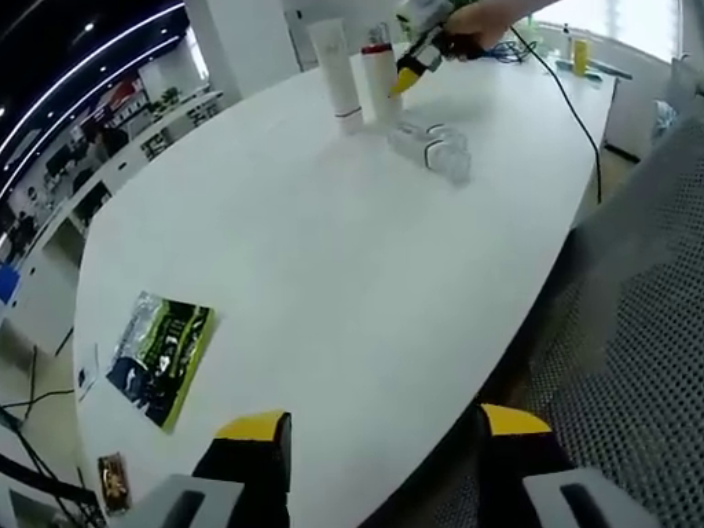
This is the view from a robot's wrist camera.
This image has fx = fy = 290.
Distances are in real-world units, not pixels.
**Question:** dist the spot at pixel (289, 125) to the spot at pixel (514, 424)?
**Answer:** About 0.579 m.

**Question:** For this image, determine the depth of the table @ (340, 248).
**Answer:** About 0.248 m.

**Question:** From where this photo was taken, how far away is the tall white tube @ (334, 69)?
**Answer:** About 0.337 m.

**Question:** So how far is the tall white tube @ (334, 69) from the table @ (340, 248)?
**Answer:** About 0.272 m.

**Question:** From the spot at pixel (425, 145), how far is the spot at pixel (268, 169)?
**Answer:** About 0.229 m.

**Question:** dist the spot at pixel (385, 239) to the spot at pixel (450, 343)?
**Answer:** About 0.106 m.

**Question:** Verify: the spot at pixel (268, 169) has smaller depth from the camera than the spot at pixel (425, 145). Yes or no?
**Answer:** No.

